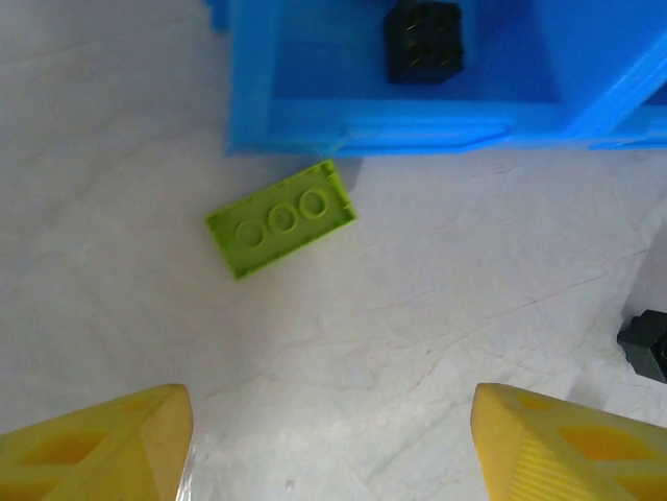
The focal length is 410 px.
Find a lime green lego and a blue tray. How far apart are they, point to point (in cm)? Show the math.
Lime green lego: pixel (274, 221), depth ≈ 18.6 cm
Blue tray: pixel (561, 72), depth ≈ 16.9 cm
Difference in the image plane ≈ 13.6 cm
Depth difference = 18.6 − 16.9 = 1.7 cm
Total distance = √(difference in the image plane² + depth difference²) = √(13.6² + 1.7²) = 13.7 cm
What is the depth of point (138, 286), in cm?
17.8
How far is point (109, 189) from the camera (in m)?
0.172
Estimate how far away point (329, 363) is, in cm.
20.7
